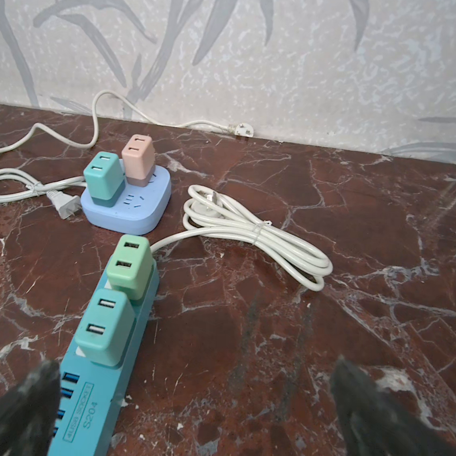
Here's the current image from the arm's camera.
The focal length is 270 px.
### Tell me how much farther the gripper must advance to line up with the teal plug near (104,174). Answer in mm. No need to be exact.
approx. 219 mm

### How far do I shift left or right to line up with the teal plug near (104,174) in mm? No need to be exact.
left 90 mm

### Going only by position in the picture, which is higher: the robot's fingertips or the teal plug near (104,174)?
the teal plug near (104,174)

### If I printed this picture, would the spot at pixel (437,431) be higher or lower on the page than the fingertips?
lower

